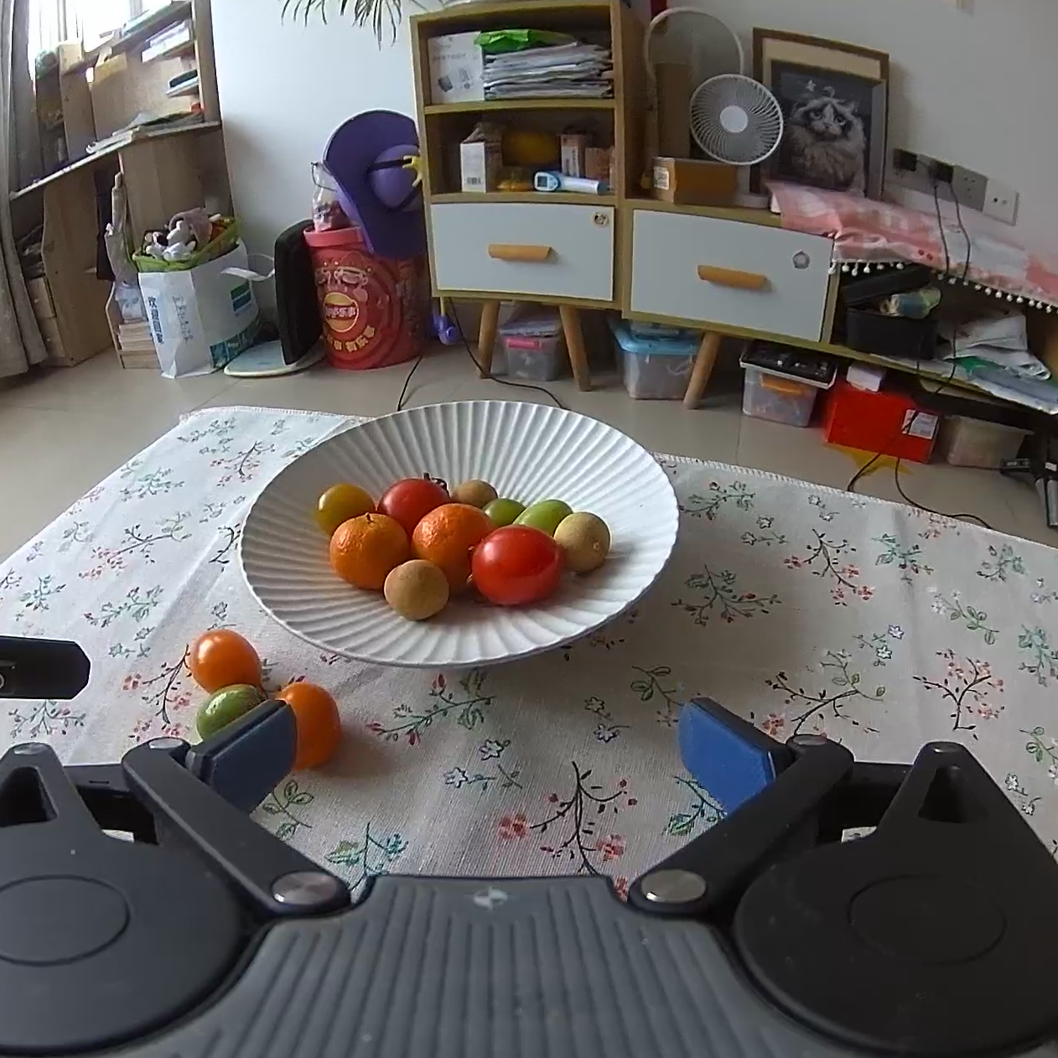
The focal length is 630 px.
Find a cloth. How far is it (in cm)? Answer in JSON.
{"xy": [886, 628], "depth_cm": 26.8}
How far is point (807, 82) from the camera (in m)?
0.82
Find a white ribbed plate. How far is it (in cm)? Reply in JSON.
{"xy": [532, 450], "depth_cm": 34.9}
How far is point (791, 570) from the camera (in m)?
0.31
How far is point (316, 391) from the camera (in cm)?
131.9
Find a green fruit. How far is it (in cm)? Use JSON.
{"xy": [215, 707], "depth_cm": 22.7}
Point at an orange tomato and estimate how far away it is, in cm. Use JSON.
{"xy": [313, 707], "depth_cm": 22.7}
